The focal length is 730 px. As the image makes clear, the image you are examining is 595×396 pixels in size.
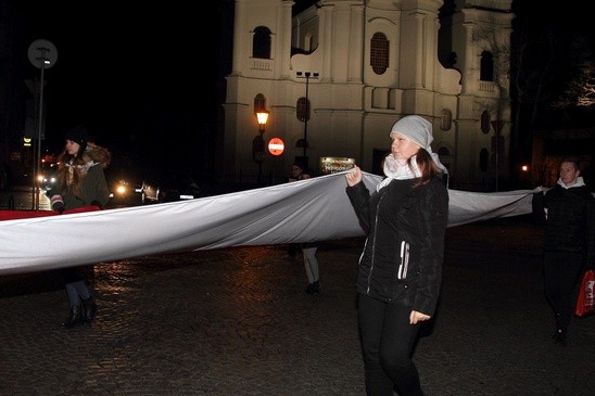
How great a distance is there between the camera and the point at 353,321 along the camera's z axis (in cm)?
877

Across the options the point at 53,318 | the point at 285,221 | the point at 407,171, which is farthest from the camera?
the point at 53,318

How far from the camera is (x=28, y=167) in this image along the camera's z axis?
67.1 m

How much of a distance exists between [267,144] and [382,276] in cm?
4939

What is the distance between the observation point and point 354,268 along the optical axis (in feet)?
45.0

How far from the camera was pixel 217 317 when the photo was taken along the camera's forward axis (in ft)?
28.4

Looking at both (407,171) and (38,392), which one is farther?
(38,392)

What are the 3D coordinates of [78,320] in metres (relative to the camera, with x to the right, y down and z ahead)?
(-2.40, 1.35, 7.87)

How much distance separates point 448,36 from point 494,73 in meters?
5.33

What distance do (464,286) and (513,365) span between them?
4.92 metres

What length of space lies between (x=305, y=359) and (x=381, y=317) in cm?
239

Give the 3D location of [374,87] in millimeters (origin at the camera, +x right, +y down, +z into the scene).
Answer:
(5982, -8685, 57442)

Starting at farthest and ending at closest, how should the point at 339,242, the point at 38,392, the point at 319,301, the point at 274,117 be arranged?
the point at 274,117 > the point at 339,242 > the point at 319,301 > the point at 38,392

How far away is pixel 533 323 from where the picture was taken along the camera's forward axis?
29.6ft

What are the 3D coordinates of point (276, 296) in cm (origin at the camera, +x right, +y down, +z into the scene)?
(-30, 139, 1028)

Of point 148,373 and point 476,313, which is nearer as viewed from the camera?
point 148,373

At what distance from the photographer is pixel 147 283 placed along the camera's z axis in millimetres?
11006

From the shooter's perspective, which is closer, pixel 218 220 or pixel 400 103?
pixel 218 220

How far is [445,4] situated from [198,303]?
6046 centimetres

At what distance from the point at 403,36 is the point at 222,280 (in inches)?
1958

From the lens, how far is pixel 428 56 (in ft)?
191

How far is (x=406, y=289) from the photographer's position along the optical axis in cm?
453

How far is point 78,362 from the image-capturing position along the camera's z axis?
6.43 metres
